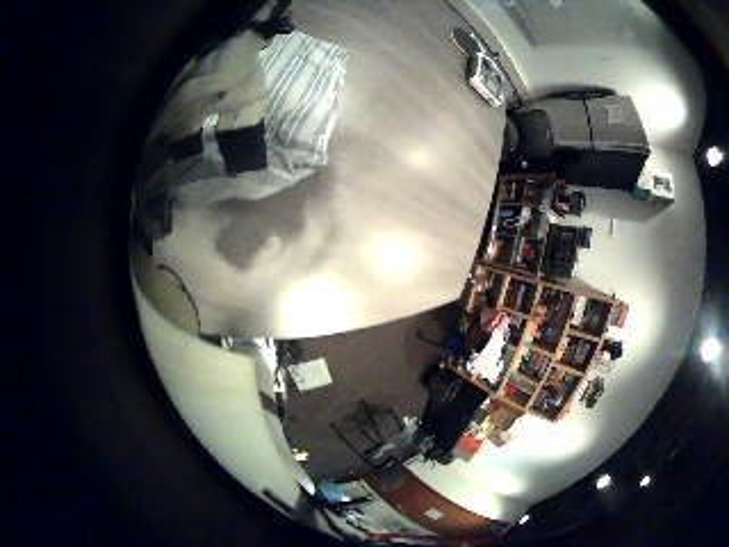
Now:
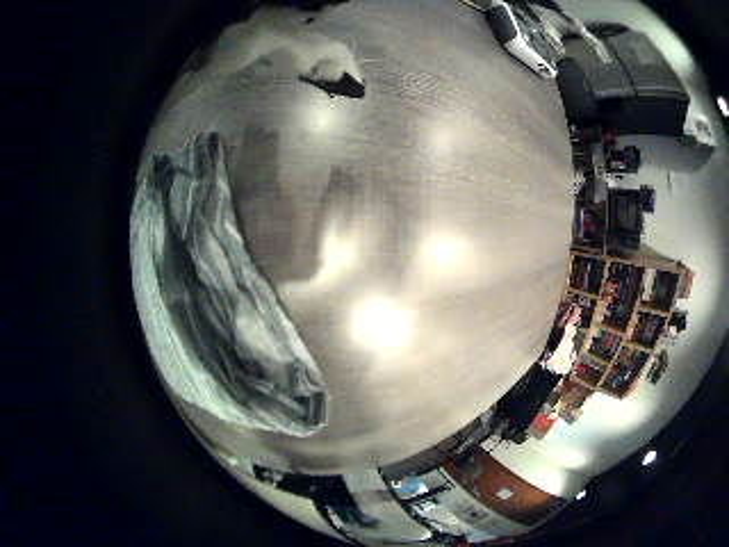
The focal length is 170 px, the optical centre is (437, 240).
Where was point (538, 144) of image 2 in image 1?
[468, 132]
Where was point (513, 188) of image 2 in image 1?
[443, 139]
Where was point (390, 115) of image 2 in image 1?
[399, 85]
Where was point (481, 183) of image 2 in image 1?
[426, 125]
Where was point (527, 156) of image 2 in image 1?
[457, 132]
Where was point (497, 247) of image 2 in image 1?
[426, 157]
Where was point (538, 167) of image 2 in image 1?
[464, 142]
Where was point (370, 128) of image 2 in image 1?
[391, 86]
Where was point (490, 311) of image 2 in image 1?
[415, 190]
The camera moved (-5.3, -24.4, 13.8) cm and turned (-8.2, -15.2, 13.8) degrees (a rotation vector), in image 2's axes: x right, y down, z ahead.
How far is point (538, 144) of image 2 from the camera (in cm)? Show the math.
Same point in image 1: (468, 132)
Lens distortion: too large to triangulate
Depth ≈ 23.1 cm
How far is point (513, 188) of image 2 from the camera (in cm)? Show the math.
Same point in image 1: (443, 139)
Lens distortion: too large to triangulate
Depth ≈ 20.0 cm
